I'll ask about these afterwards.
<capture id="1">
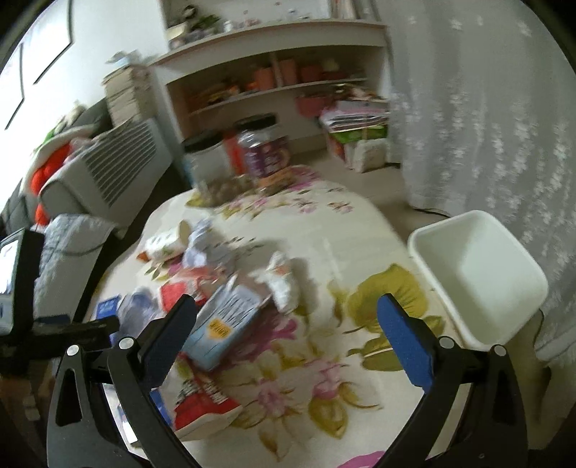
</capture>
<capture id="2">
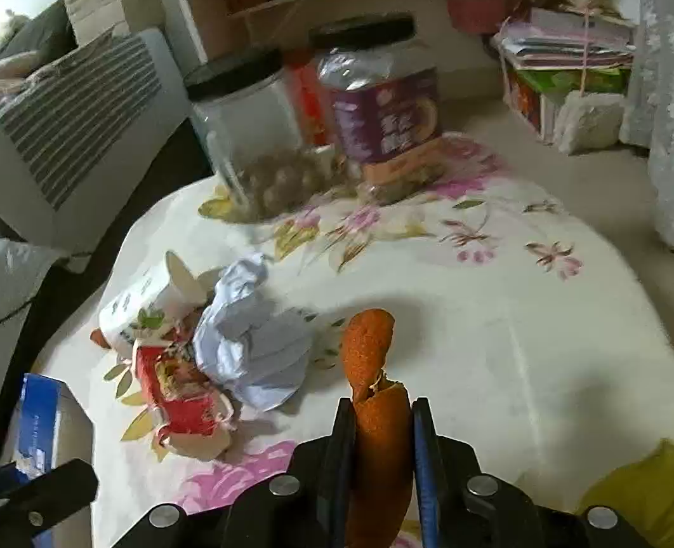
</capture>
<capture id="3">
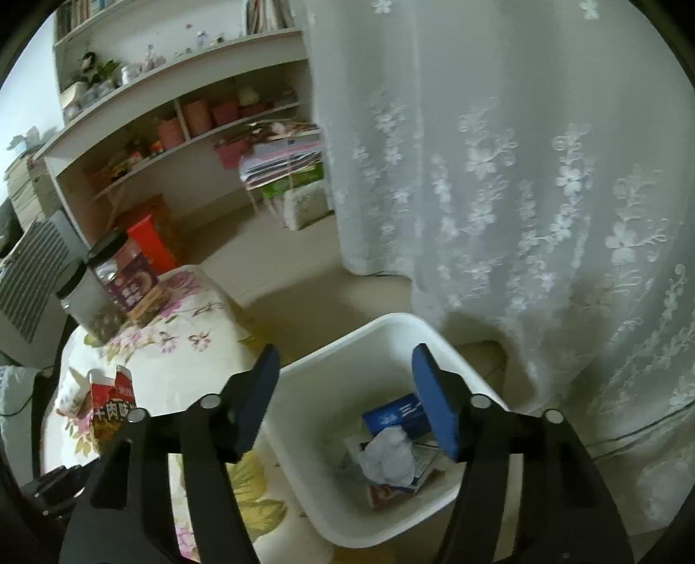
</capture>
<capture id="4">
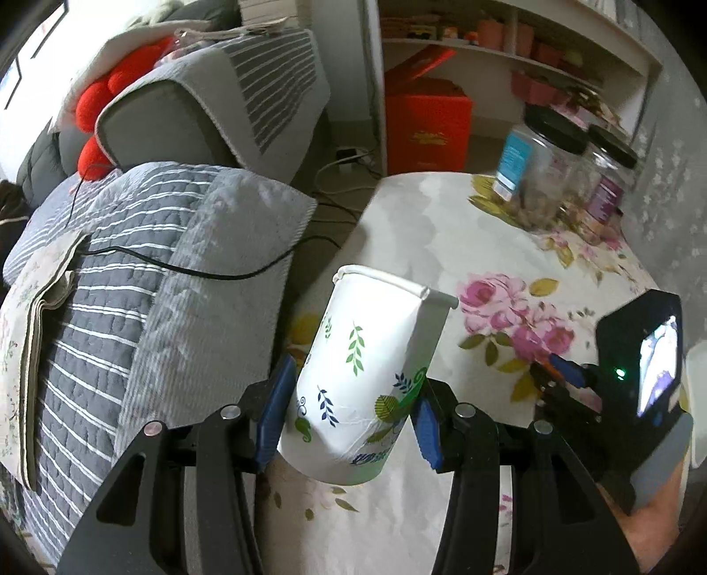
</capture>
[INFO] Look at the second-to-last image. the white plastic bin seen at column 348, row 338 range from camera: 32.4 cm
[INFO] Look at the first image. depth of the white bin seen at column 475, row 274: 35.1 cm
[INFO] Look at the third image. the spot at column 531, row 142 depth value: 23.0 cm
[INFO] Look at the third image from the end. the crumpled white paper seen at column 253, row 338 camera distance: 21.6 cm
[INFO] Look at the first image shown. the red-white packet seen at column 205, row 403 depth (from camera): 14.2 cm
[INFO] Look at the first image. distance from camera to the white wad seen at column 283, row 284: 25.5 cm
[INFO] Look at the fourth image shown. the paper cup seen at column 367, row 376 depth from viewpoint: 8.0 cm
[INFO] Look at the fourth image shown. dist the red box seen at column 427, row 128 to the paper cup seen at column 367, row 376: 82.7 cm
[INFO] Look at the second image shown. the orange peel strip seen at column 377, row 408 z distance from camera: 10.2 cm
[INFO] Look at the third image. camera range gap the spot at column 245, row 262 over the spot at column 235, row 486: 72.0 cm
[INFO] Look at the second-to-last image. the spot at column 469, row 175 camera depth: 29.4 cm
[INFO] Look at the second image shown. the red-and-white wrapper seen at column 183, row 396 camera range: 21.5 cm
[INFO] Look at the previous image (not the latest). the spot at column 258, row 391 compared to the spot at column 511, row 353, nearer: the spot at column 258, row 391
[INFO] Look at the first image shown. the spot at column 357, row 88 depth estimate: 82.6 cm
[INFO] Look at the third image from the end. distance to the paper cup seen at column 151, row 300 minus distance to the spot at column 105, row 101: -39.5 cm
